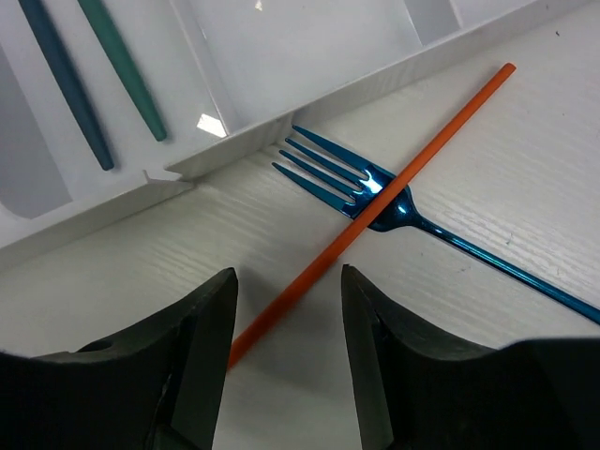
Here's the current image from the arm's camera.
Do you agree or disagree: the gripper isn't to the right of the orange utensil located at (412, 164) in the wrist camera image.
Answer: Agree.
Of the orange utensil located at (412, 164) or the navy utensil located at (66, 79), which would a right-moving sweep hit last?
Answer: The orange utensil.
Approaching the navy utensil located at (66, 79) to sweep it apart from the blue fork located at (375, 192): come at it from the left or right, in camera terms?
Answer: Right.
